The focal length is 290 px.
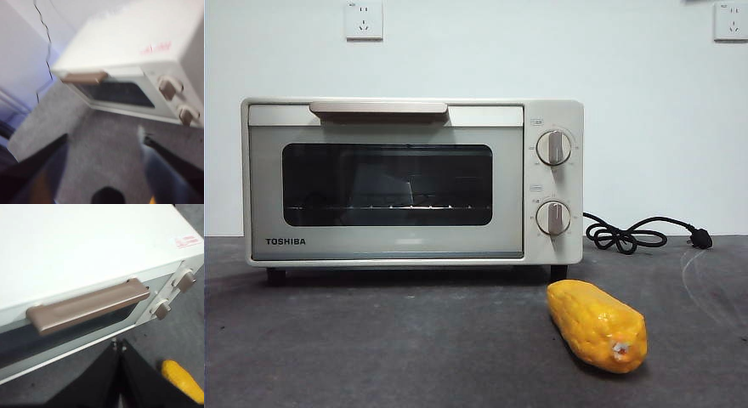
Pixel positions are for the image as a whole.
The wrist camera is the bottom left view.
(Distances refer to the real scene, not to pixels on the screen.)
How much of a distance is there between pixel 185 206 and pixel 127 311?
2.001 feet

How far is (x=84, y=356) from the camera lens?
0.475 meters

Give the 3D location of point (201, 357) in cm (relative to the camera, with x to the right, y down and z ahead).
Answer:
(19.0, 9.8, 54.8)

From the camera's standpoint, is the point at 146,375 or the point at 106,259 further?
the point at 106,259

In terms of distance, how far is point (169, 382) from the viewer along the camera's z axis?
0.089m

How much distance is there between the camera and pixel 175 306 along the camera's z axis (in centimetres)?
61.0

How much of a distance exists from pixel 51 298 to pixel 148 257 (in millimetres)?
135

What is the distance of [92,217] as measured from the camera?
1.162 ft

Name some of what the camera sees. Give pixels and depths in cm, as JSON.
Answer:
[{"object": "corn", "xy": [184, 382], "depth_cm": 46.2}, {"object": "oven", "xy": [38, 232], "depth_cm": 30.9}]

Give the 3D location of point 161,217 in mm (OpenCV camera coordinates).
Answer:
(85, -127, 405)

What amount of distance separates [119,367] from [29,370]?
317 millimetres

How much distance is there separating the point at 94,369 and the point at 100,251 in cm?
23.6

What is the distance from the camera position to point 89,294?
29.8cm

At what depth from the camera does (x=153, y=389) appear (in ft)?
0.282

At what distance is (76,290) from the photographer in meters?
0.283

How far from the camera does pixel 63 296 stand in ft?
0.916

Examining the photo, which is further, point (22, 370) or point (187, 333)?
point (187, 333)

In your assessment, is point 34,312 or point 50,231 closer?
point 34,312
